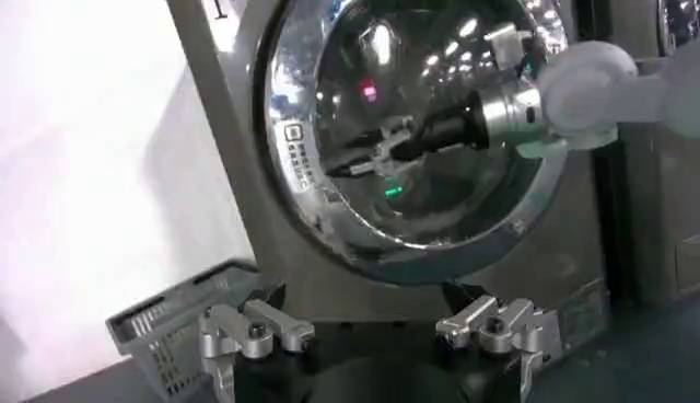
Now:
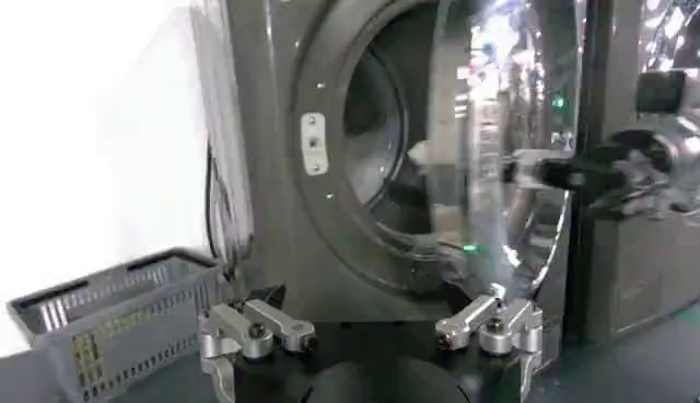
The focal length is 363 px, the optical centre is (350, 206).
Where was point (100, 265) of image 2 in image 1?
[172, 281]
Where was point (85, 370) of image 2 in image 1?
[165, 370]
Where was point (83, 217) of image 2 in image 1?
[152, 242]
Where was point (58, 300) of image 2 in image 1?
[143, 314]
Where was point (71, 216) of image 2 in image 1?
[142, 243]
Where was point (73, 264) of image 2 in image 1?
[151, 283]
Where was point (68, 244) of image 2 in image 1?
[144, 267]
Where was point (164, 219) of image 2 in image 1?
[218, 234]
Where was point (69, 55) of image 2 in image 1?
[117, 109]
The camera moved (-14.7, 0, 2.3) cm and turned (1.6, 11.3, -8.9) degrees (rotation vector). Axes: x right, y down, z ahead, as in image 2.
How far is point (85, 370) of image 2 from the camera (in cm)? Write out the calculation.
Same point in image 1: (165, 370)
Lens distortion: small
Without the rotation = (165, 370) rotated by (-1.6, -11.3, 8.9) degrees = (31, 365)
Parallax in x = 31 − 85 = -54 px
Pixels from centre = 31 − 350 = -319 px
Depth = (focal length × move right − pixels from centre × move ahead) / parallax = (363 × (-14.7) − (-319) × 2.3) / (-54) = (-5336.1 − (-733.7)) / (-54) = -4602.4 / (-54) = 85.2 cm
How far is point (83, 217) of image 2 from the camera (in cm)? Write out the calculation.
Same point in image 1: (152, 242)
Lens distortion: small
Without the rotation = (152, 242) rotated by (-1.6, -11.3, 8.9) degrees = (41, 216)
Parallax in x = 41 − 83 = -42 px
Pixels from centre = 41 − 350 = -309 px
Depth = (focal length × move right − pixels from centre × move ahead) / parallax = (363 × (-14.7) − (-309) × 2.3) / (-42) = (-5336.1 − (-710.7)) / (-42) = -4625.4 / (-42) = 110.1 cm
